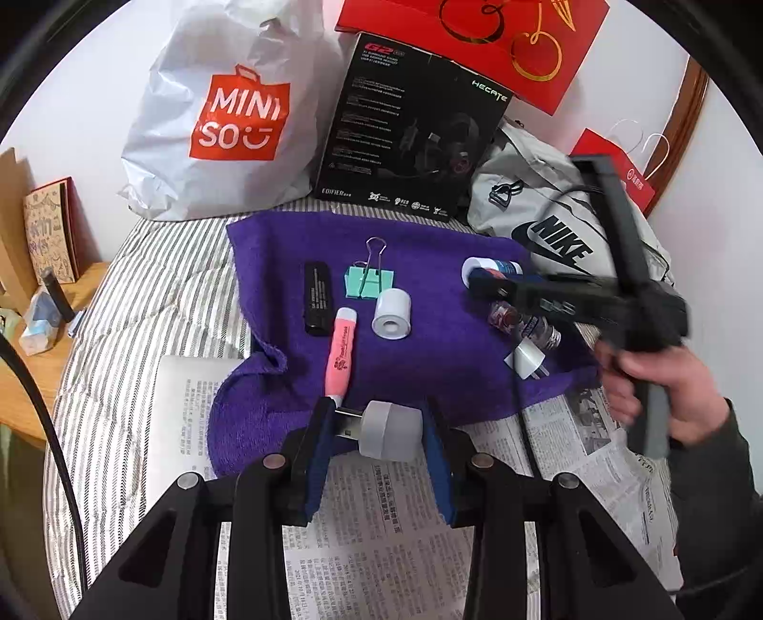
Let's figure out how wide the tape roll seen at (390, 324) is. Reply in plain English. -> roughly 1.1 inches
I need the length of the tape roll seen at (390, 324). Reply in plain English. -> About 1.7 inches.
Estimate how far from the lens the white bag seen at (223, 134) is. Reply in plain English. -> Its depth is about 7.6 inches.
